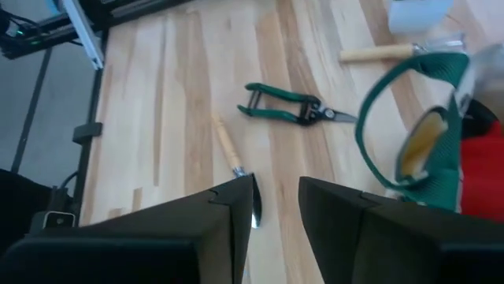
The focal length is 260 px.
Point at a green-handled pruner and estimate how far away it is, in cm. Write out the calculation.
Position in the image: (316, 113)
Edge pixels: (294, 123), (301, 94)
Apparent size = √((301 - 294)² + (123 - 94)²) = 30 px
Physical size ≈ 4.4 cm
Depth = focal length · physical size / apparent size = 260 · 4.4 / 30 = 38.1 cm
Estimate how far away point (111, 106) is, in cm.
47.5
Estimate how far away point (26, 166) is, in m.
1.637
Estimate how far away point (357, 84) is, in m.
0.361
